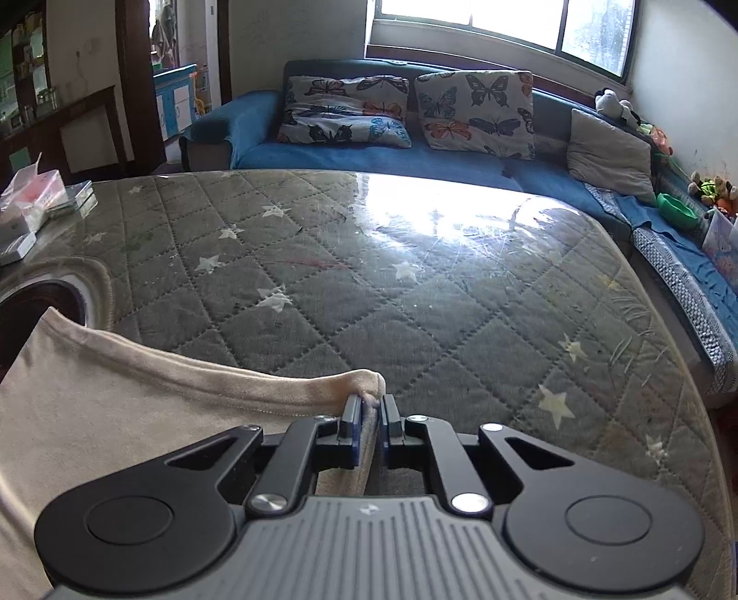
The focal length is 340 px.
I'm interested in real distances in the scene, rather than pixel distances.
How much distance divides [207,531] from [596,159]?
2.04 meters

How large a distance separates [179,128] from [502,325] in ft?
11.29

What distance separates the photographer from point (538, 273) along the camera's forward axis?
0.27 meters

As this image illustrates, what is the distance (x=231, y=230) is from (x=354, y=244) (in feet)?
0.38

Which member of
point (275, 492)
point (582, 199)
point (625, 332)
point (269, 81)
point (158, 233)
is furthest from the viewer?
point (269, 81)

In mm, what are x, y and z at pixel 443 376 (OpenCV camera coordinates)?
(43, 32, 193)

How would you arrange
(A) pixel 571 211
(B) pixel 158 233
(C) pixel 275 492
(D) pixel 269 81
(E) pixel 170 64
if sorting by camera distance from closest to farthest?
(C) pixel 275 492 → (B) pixel 158 233 → (A) pixel 571 211 → (D) pixel 269 81 → (E) pixel 170 64

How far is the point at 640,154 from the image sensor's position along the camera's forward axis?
51.17 inches

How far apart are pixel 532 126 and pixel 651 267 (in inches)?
35.45

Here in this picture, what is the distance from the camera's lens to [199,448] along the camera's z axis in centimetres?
7.4

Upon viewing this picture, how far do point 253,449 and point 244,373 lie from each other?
0.10 meters

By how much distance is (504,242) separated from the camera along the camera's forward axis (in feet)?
0.97

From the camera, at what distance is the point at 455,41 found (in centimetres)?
167.9

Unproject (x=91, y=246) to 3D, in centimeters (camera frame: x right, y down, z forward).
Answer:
(-29.6, -8.0, 26.9)

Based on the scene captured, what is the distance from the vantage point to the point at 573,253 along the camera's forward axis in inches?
11.73

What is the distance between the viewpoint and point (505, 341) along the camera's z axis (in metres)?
0.21

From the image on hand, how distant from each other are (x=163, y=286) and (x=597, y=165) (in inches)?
76.81

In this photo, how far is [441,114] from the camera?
4.614 feet

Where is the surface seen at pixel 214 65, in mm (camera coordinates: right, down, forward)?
(-1801, -2982, 2850)

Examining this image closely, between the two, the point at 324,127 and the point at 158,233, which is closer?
the point at 158,233

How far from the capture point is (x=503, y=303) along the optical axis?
9.39 inches

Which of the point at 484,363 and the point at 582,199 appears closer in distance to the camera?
the point at 484,363

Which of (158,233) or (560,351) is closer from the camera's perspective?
(560,351)
